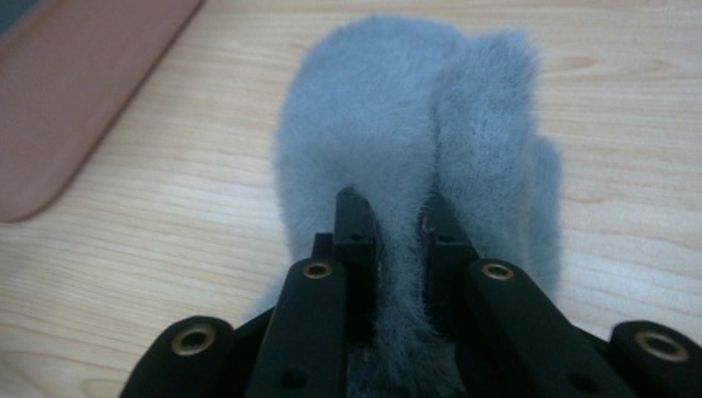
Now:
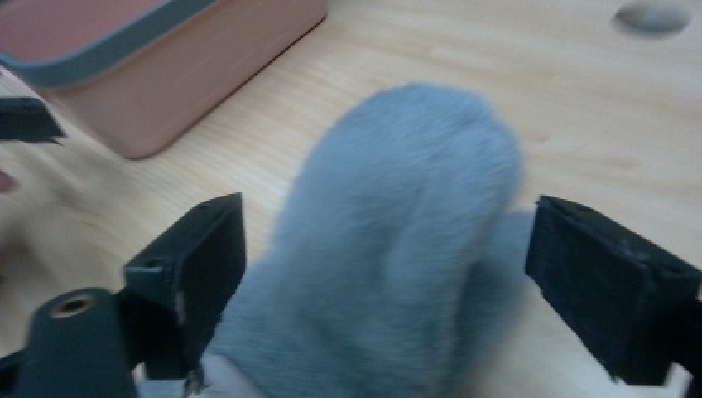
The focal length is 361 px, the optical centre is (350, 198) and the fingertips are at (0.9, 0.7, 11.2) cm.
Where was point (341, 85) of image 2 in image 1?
[260, 59]
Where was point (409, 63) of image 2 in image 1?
[330, 17]
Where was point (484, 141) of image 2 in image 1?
[493, 45]
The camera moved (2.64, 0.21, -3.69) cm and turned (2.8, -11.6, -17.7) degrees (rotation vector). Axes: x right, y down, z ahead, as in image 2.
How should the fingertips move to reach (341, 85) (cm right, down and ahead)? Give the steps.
Same point in image 1: (260, 59)
Lens distortion: small
Corrected for the turn = (260, 59) rotated by (-2.8, 11.6, 17.7) degrees = (376, 72)
Parallax in x = 376 - 341 = 35 px
Pixels from centre = 376 - 350 = 26 px
Depth = (focal length · move right - pixels from centre · move ahead) / parallax = (361 · 2.64 - 26 · (-3.69)) / 35 = (953.04 - (-95.94)) / 35 = 1048.98 / 35 = 30.0 cm
Right of the camera = (x - centre x) · depth / focal length = (341 - 350) · 30.0 / 361 = -0.7 cm
Down from the camera = (y - centre y) · depth / focal length = (85 - 198) · 30.0 / 361 = -9.4 cm
Offset = (right, down, depth) - fingertips = (-0.7, -9.4, 30.0) - (0.9, 0.7, 11.2) = (-1.6, -10.1, 18.8) cm
Would the fingertips close on that exact spot? no
